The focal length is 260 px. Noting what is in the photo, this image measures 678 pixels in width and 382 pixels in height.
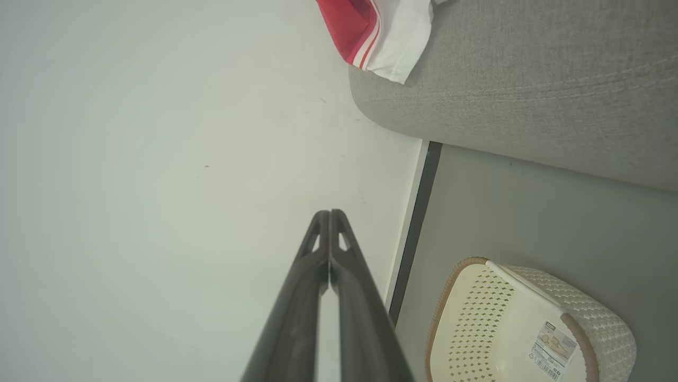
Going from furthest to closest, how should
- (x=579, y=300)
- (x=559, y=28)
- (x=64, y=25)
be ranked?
(x=64, y=25), (x=579, y=300), (x=559, y=28)

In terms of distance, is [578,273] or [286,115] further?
[286,115]

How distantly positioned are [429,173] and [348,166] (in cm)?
23.3

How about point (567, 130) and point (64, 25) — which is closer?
point (567, 130)

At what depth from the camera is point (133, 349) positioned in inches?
27.00

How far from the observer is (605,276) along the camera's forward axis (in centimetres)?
35.6

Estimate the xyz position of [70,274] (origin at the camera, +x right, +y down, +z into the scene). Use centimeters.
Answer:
(-64.4, 15.1, 59.1)

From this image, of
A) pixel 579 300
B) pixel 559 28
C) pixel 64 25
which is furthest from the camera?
pixel 64 25

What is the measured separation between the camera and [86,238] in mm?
577

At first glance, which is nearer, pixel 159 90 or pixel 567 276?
pixel 567 276

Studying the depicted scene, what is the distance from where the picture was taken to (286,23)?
542 mm

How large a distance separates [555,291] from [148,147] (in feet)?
2.596

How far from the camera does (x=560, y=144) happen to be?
183mm

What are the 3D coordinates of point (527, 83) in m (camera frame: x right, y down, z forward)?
(0.123, -0.084, 0.167)

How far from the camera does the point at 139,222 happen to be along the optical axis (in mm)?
594

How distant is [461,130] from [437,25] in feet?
0.332

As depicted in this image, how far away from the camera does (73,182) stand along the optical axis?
0.538 m

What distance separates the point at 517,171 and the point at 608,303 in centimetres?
25.5

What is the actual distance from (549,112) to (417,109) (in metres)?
0.156

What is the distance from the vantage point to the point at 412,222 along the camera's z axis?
76.3 centimetres

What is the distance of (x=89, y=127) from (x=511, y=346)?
3.105 ft

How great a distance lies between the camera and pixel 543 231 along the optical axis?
1.452 feet

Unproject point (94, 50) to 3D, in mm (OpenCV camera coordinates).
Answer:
(-478, -311, 478)
